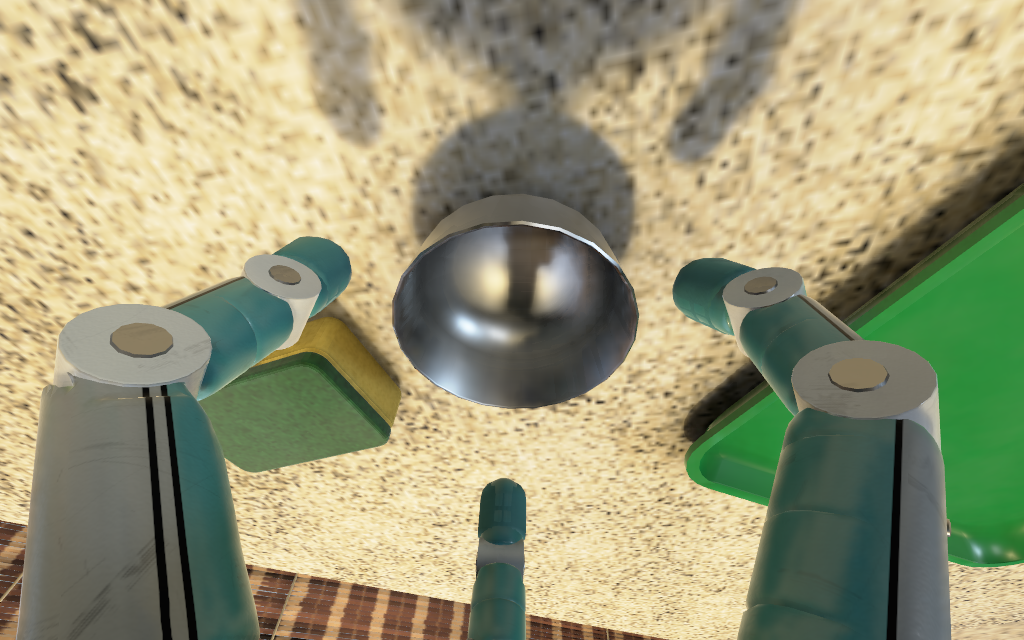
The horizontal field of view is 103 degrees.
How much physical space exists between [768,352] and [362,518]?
13.46 inches

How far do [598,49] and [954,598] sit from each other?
618 mm

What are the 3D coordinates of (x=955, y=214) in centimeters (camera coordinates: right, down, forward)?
(16.6, -4.0, 15.5)

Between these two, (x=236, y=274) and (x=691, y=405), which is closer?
(x=236, y=274)

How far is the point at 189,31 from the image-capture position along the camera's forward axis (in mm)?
125

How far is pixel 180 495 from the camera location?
0.050 m

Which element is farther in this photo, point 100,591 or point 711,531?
point 711,531

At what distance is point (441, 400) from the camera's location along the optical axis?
0.234 metres

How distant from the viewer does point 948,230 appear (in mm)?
159

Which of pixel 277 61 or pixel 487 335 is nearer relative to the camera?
pixel 277 61

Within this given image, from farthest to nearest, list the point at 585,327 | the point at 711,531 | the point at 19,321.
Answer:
the point at 711,531
the point at 19,321
the point at 585,327

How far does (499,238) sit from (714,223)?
0.275ft

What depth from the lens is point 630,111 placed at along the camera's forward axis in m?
0.135

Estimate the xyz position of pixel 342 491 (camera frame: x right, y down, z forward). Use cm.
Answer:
(-12.6, 12.7, 30.6)

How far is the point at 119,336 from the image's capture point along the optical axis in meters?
0.061

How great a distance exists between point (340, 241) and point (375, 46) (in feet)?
0.241

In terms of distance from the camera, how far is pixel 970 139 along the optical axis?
13.8cm

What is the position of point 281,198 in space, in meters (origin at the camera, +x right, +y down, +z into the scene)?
(-0.089, -0.047, 0.158)

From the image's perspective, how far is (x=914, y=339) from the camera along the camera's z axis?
0.626 feet

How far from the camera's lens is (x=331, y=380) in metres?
0.178

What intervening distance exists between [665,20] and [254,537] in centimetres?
46.0

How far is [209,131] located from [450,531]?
31.9cm

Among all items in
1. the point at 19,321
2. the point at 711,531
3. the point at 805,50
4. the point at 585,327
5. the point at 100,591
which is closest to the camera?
the point at 100,591
